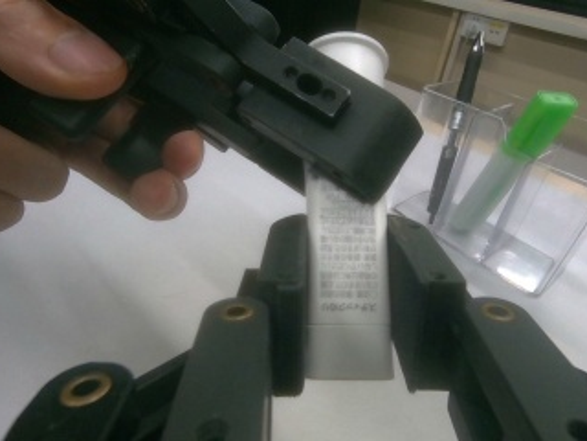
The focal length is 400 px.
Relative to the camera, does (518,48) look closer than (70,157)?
No

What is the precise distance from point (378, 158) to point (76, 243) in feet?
0.783

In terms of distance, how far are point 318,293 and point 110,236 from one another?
22.6 centimetres

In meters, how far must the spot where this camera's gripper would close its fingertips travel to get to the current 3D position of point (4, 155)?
0.098

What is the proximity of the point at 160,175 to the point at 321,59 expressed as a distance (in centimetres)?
7.4

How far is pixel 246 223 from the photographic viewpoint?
0.293m

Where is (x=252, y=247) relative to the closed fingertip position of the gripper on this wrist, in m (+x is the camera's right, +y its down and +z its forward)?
(-0.041, 0.012, 0.160)

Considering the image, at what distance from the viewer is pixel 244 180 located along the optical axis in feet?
1.125

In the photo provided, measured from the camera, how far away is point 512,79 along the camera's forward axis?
4.913 ft

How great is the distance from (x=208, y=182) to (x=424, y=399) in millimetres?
228

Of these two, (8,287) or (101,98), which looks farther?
(8,287)

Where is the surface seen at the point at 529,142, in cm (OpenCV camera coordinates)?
(13.9, -4.6, 22.9)

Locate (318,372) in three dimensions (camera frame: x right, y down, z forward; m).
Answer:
(0.005, 0.030, 0.078)

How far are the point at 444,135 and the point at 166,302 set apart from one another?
206 millimetres

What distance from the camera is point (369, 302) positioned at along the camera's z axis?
0.078 metres

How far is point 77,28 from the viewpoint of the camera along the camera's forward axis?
3.69 inches

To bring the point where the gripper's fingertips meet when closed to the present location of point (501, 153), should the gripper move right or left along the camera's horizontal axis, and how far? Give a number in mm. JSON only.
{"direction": "right", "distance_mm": 116}

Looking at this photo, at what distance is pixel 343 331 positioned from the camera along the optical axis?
0.077 meters

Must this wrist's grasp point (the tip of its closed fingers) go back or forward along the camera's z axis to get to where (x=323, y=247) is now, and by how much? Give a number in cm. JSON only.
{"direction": "back", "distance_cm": 3.1}

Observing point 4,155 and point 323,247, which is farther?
point 4,155

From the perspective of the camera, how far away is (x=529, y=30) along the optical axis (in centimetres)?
140.5

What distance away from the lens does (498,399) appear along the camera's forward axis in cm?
5.2

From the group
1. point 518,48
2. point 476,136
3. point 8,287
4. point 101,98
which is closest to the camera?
point 101,98

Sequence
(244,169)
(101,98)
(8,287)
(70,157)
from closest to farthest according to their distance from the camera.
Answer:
(101,98)
(70,157)
(8,287)
(244,169)

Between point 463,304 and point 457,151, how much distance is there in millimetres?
219

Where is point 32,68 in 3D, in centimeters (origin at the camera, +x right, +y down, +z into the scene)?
(-6.0, -3.5, 9.3)

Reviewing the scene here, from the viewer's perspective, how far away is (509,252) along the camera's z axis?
0.260m
